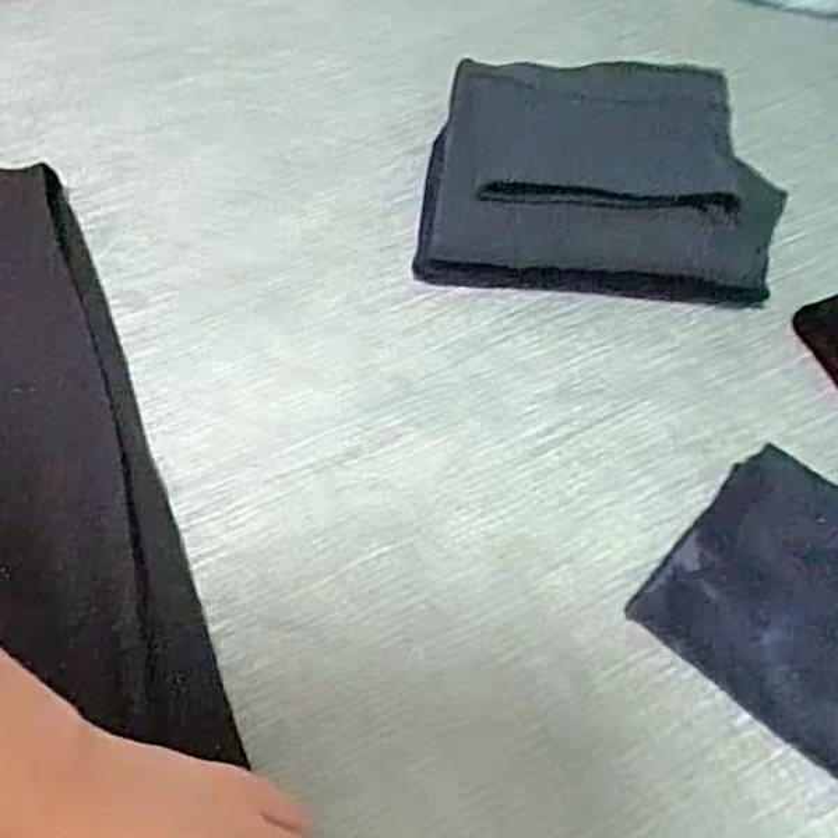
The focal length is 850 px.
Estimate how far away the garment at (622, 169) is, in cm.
55.3
